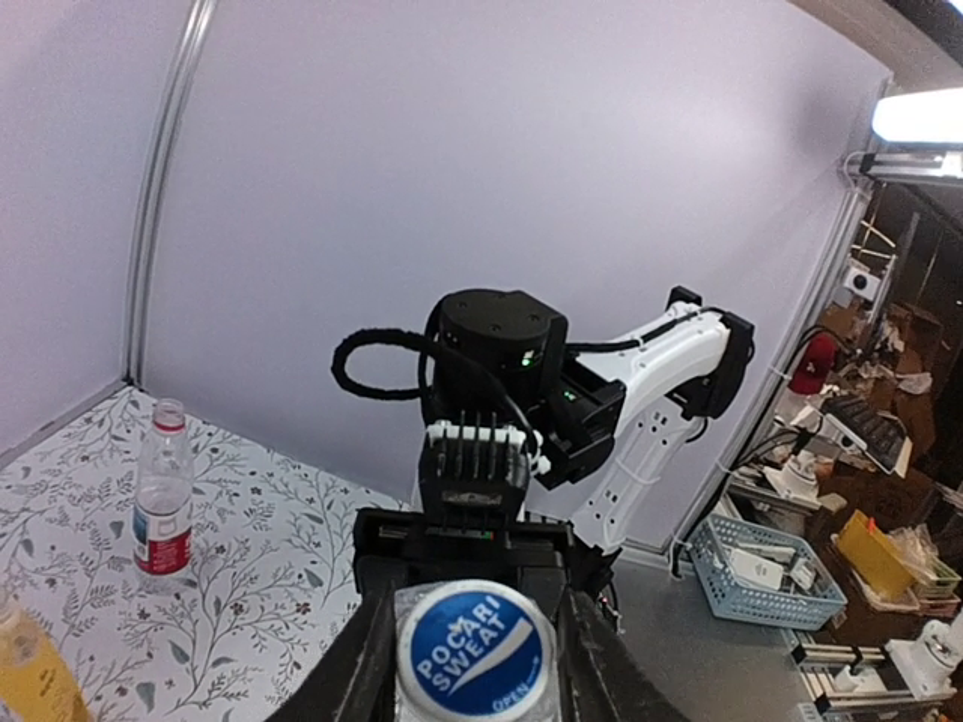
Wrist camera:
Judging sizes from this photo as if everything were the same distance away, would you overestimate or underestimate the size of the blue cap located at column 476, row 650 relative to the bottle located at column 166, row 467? Overestimate.
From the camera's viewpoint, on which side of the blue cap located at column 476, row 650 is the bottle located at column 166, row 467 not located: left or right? Right.
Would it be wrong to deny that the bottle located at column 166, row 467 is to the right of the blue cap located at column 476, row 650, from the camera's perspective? No.
